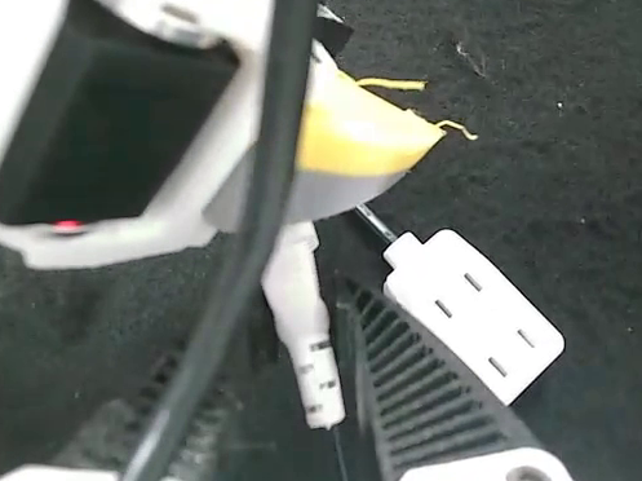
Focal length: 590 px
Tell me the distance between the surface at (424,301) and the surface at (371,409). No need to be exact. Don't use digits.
Eight centimetres

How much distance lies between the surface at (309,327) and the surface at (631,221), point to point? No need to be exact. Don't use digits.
Thirteen centimetres

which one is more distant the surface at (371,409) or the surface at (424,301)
The surface at (424,301)

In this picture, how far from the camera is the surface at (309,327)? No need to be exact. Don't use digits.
Twelve centimetres

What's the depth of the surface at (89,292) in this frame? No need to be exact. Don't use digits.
Nineteen centimetres

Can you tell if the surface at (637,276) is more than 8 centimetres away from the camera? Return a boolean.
True

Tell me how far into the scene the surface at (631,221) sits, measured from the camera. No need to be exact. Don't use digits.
Nineteen centimetres

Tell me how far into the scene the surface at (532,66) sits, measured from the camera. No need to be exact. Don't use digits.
Twenty-one centimetres

